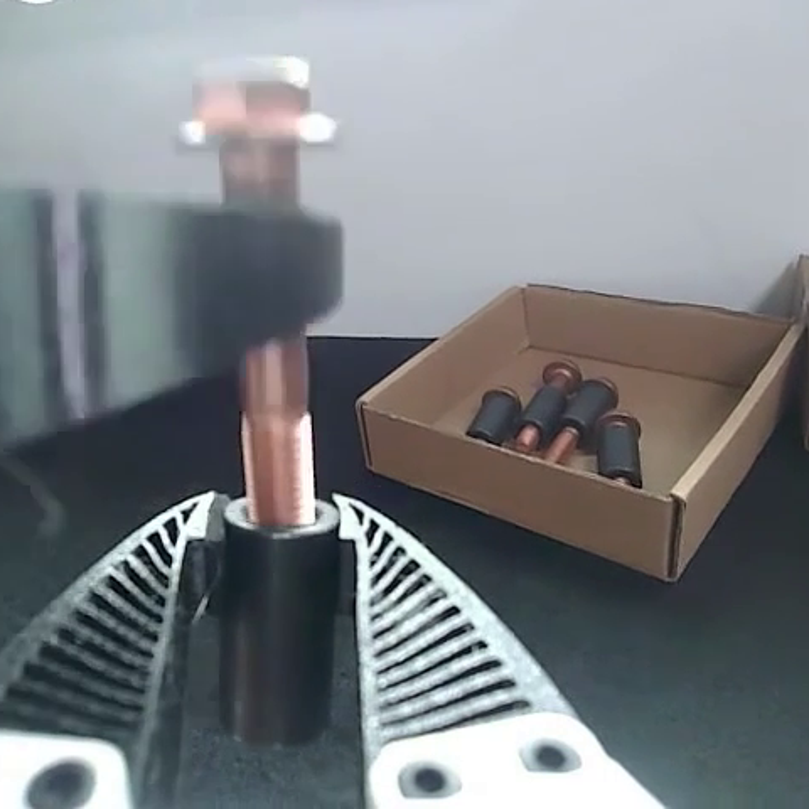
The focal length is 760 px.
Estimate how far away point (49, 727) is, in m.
0.083
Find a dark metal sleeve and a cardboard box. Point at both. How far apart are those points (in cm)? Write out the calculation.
Dark metal sleeve: pixel (278, 572), depth ~ 12.1 cm
Cardboard box: pixel (698, 371), depth ~ 40.7 cm
Difference across the image ~ 21.9 cm
Depth difference = 40.7 - 12.1 = 28.6 cm
Distance = sqrt(difference across the image**2 + depth difference**2) = sqrt(21.9**2 + 28.6**2) = 36.0 cm
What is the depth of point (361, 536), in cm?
12.2
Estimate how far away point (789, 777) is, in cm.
22.4
